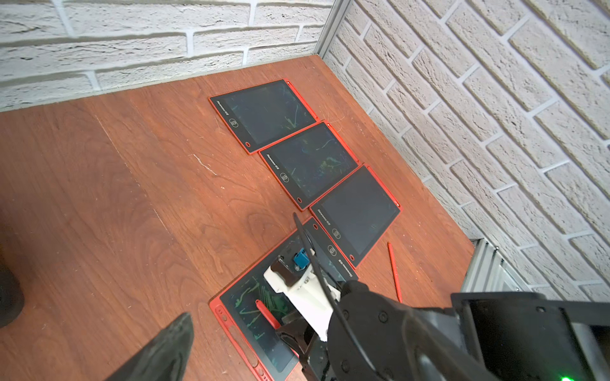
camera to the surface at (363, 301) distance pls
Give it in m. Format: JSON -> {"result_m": 0.153}
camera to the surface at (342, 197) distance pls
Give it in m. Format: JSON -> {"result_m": 0.456}
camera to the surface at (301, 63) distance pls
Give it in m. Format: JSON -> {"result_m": 0.602}
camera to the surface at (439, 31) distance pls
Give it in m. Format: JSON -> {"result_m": 0.466}
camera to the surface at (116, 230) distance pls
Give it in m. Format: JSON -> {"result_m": 0.286}
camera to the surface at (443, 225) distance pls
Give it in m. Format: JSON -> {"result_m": 0.556}
